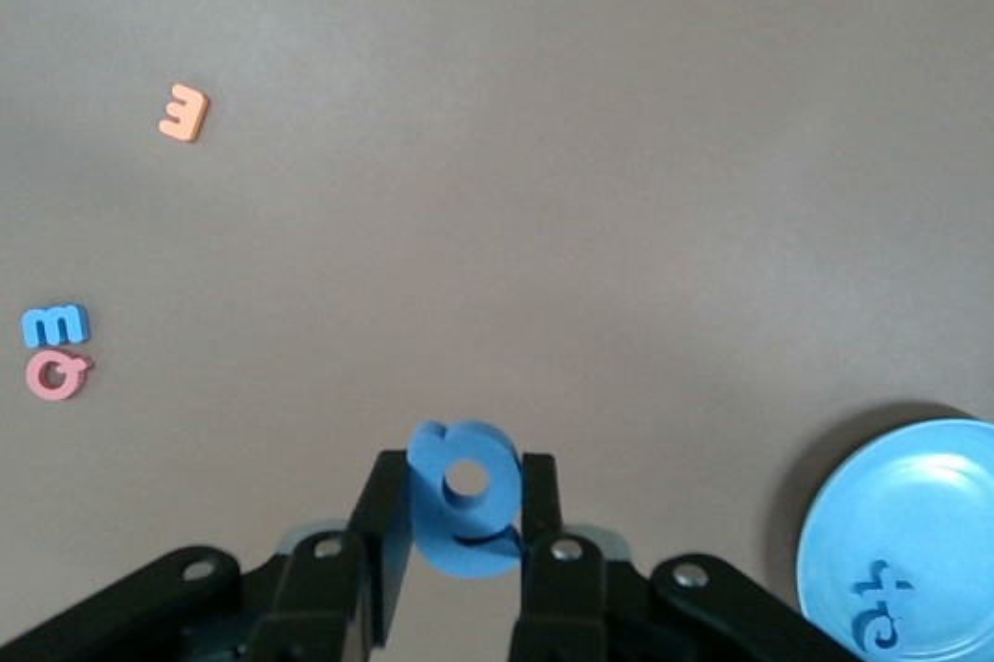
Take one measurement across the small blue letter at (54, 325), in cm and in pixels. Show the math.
True size ≈ 4.2 cm
Edge pixels: (21, 330), (87, 322)
Size in the image = √((87 − 21)² + (330 − 322)²) = 66 px
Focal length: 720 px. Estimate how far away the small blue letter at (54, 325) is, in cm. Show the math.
Distance from the camera = focal length × true size ÷ size in the image = 720 × 4.2 ÷ 66 = 45.8 cm
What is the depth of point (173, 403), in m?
0.465
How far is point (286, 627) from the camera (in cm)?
9.5
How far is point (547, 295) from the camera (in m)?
0.468
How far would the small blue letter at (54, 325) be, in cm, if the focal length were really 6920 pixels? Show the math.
Distance from the camera = focal length × true size ÷ size in the image = 6920 × 4.2 ÷ 66 = 440.4 cm
